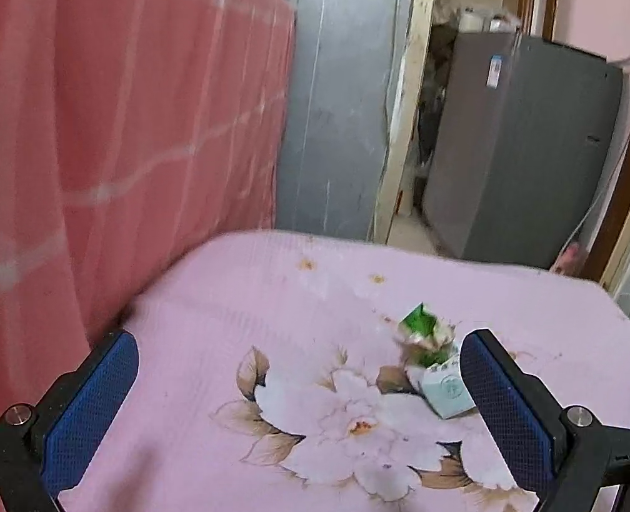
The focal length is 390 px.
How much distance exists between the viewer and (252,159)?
45.5 centimetres

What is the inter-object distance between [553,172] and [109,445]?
1.316m

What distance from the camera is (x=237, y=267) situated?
0.296 metres

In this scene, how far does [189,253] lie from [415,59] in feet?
1.820

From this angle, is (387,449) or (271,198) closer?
(387,449)

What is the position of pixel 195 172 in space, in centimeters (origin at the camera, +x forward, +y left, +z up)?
(28.3, 9.3, 6.4)

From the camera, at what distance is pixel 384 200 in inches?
30.10

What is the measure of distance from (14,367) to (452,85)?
1.558 meters

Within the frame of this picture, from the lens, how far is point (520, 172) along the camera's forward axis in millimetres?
1067

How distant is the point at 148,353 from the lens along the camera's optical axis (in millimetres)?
204

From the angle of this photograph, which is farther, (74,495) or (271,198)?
(271,198)

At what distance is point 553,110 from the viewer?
96.0cm

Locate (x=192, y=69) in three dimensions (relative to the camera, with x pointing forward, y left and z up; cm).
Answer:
(21.0, 7.6, 11.5)

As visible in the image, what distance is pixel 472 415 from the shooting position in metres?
0.198

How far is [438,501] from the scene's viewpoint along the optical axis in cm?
15.0

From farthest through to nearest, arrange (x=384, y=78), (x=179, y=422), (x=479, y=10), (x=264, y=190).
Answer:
1. (x=479, y=10)
2. (x=384, y=78)
3. (x=264, y=190)
4. (x=179, y=422)

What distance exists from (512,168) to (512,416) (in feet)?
3.871

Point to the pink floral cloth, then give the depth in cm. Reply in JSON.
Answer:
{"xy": [294, 508], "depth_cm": 14.2}
